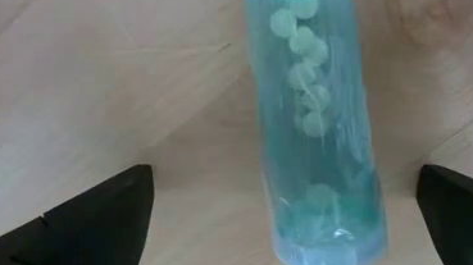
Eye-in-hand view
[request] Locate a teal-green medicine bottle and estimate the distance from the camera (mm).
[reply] (315,123), 93 mm
